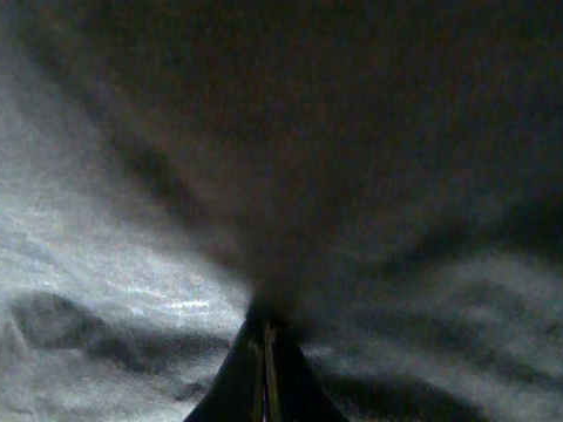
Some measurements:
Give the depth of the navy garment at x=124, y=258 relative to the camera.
It's 97 millimeters away.

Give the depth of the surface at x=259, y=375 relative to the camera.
It's 71 millimeters away.

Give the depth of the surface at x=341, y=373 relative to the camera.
It's 111 millimeters away.

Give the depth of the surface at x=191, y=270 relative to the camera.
It's 97 millimeters away.

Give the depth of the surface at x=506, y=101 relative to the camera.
It's 72 millimeters away.

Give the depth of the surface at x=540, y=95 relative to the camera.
It's 70 millimeters away.

